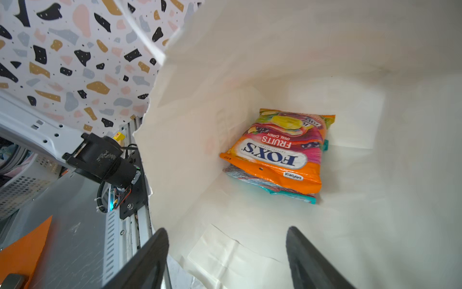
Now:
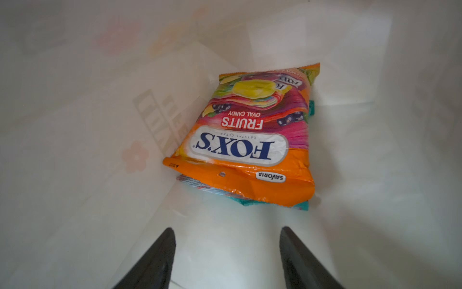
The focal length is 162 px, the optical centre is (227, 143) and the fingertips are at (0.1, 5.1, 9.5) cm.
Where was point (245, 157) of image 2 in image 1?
[277, 162]
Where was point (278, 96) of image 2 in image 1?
[303, 130]
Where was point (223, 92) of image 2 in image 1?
[264, 120]
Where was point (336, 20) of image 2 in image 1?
[349, 91]
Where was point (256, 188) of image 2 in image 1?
[282, 181]
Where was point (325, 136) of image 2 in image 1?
[333, 166]
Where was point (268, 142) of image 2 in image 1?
[293, 156]
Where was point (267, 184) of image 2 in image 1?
[290, 180]
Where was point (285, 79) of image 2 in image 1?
[310, 120]
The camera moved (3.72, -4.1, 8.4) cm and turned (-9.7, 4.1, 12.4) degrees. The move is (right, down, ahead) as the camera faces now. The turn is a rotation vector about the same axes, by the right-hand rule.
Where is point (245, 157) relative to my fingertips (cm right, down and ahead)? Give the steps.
Same point in image 1: (277, 162)
Lens distortion: small
With the camera's turn undone = (277, 162) rotated by (9.7, -4.1, -12.4) degrees = (265, 125)
Disparity in y = 125 − 157 = -32 px
Pixels from centre = 125 − 143 = -18 px
Depth = (focal length × move down − pixels from centre × move ahead) / disparity = (162 × (-4.1) − (-18) × 8.4) / (-32) = (-664.2 − (-151.2)) / (-32) = -513 / (-32) = 16.0 cm
Right of the camera ≈ 1.8 cm
Down from the camera ≈ 1.2 cm
From the fingertips = (right, down, depth) − fingertips = (1.8, 1.2, 16.0) − (0.1, 5.1, 9.5) = (1.7, -3.9, 6.5) cm
Between the fingers? no
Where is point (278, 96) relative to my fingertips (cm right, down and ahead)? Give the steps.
Same point in image 1: (303, 130)
Lens distortion: small
With the camera's turn undone = (303, 130) rotated by (9.7, -4.1, -12.4) degrees = (284, 88)
Disparity in y = 88 − 96 = -8 px, too small to triangulate
Depth by eye ≈ 18.2 cm
Right of the camera ≈ 5.8 cm
Down from the camera ≈ -4.9 cm
From the fingertips = (right, down, depth) − fingertips = (5.8, -4.9, 18.2) − (0.1, 5.1, 9.5) = (5.7, -10.0, 8.7) cm
Between the fingers? no
